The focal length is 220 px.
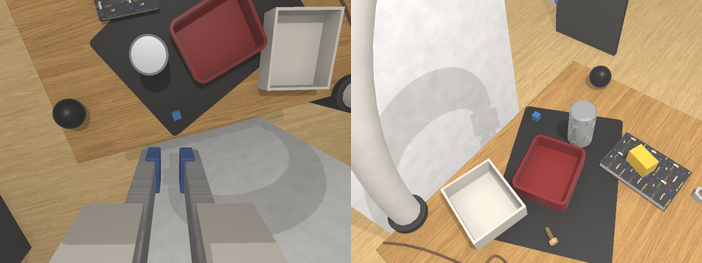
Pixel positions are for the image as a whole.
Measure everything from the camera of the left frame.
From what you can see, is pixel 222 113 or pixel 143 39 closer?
pixel 143 39

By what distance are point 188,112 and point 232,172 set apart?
19.12 inches

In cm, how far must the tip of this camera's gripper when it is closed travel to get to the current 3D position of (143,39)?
28.1

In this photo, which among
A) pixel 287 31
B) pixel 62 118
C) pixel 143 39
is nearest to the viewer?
pixel 143 39

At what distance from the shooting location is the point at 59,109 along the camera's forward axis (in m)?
0.440

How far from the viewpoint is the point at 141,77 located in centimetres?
48.7

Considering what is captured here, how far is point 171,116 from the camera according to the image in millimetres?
517

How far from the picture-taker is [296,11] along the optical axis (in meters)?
0.422

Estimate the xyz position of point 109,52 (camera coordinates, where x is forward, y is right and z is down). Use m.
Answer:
(0.468, -0.143, -0.172)

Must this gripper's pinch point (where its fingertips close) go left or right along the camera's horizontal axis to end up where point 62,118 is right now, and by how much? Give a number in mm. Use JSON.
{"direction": "left", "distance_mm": 226}

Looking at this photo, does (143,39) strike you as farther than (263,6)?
No

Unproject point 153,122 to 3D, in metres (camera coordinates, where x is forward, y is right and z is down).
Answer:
(0.520, -0.053, -0.023)

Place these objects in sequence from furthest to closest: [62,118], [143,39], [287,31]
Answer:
[287,31], [62,118], [143,39]

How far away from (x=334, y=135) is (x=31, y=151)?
2080mm

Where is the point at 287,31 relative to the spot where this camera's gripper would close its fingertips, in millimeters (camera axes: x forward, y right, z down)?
(336, 245, -236)

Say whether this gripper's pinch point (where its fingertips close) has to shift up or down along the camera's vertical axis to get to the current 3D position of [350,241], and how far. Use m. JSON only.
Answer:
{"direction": "down", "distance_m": 0.234}

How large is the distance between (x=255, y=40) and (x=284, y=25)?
0.067 m

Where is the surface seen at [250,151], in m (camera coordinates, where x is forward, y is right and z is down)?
(1.025, 0.358, 0.095)

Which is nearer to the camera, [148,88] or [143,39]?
[143,39]

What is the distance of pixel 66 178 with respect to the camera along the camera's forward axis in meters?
1.516

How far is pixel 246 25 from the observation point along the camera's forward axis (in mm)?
462

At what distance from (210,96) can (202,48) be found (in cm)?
10.8

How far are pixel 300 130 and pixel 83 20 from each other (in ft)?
4.898

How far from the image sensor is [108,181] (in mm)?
1537

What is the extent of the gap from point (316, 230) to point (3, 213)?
1863 millimetres

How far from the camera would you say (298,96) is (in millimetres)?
517

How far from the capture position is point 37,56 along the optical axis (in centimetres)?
46.6
